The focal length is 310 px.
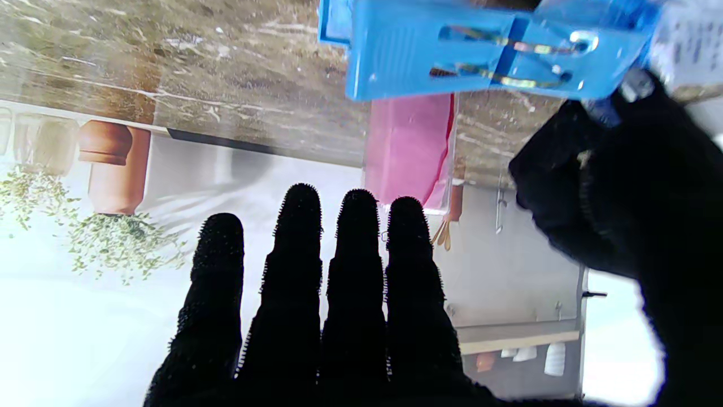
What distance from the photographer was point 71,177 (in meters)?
0.52

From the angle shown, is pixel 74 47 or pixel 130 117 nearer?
pixel 74 47

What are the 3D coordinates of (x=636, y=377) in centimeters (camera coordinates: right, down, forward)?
(85.5, 52.5, 90.5)

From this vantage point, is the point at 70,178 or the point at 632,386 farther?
the point at 632,386

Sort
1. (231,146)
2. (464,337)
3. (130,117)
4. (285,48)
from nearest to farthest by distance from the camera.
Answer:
1. (285,48)
2. (130,117)
3. (231,146)
4. (464,337)

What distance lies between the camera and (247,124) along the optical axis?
0.43m

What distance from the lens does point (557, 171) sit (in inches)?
7.12

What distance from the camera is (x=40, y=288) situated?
51.1 cm

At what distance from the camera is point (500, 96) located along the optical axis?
0.843ft

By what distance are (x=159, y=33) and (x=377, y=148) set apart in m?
0.18

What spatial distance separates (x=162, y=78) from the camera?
0.975ft

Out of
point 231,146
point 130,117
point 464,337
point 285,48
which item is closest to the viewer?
point 285,48

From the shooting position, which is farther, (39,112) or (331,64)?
(39,112)

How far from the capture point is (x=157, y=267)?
580 millimetres

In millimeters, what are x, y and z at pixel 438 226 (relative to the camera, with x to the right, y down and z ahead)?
(234, 65, 826)

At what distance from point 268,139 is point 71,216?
366mm

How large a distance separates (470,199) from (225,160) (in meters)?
0.63

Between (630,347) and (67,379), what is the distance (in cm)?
141.8

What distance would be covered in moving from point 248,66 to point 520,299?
953mm

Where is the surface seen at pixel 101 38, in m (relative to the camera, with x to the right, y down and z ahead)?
(-0.188, -0.123, 0.230)

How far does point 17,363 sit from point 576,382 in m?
1.36

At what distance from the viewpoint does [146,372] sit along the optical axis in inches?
22.36

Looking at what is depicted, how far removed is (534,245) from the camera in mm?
928
